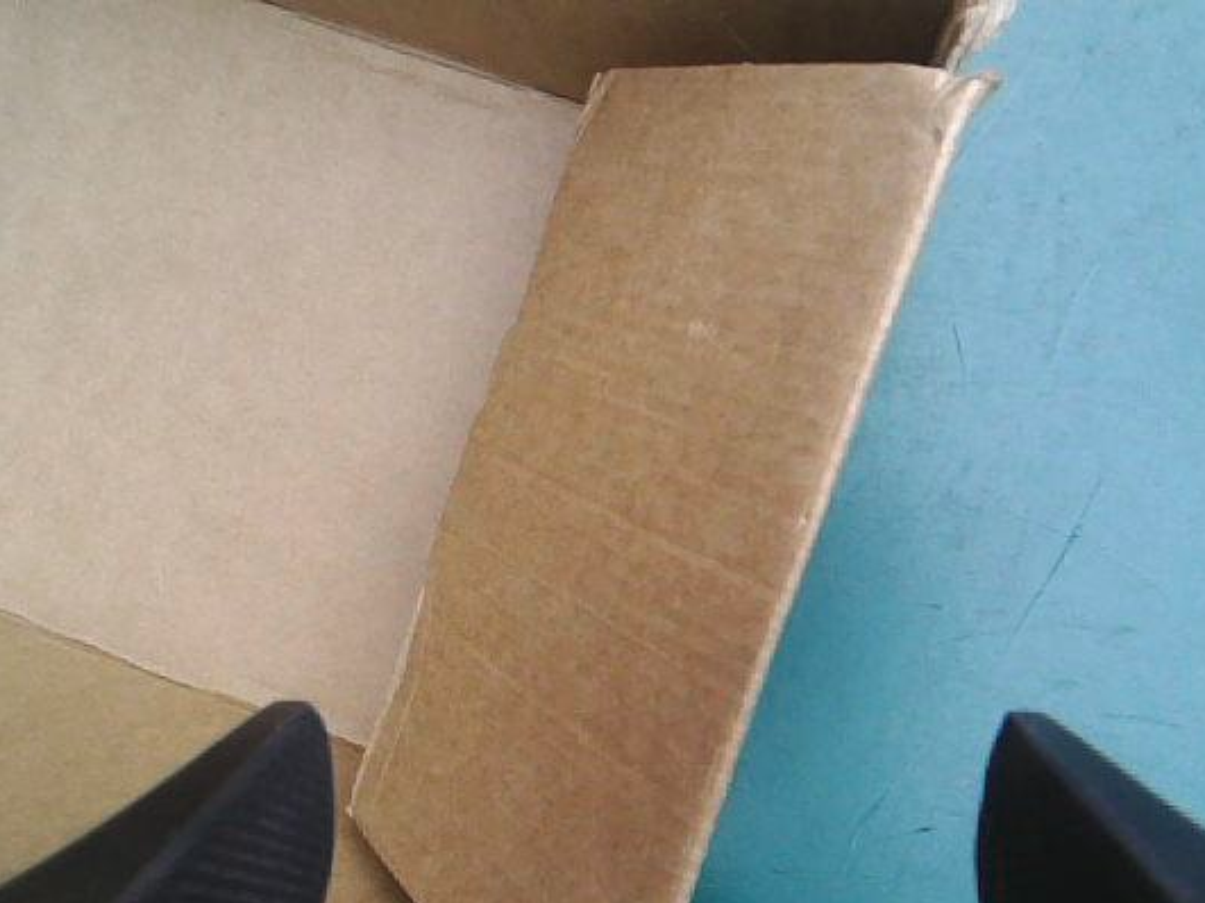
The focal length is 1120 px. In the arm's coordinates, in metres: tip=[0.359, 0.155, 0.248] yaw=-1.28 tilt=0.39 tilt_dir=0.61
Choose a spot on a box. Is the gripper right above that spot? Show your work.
Box: pixel (241, 466)
Spot straight below the gripper: (729, 625)
Offset right in the image ≈ -0.129 m
Offset up in the image ≈ 0.039 m
Image right, in the arm's axes = (cos(yaw), sin(yaw)) = (cos(-1.28), sin(-1.28)) = (0.287, -0.958)
Image up, in the arm's axes = (-sin(yaw), cos(yaw)) = (0.958, 0.287)
Move = offset right · image right + offset up · image up = -0.129 · (0.287, -0.958) + 0.039 · (0.958, 0.287) = (0.000, 0.135) m
New position = tip + move = (0.359, 0.155) + (0.000, 0.135) = (0.359, 0.290) m
Distance to move = √(0.000² + 0.135²) = 0.135 m
Lined up (within 0.02 m)? 0.135 ≥ 0.02, so no
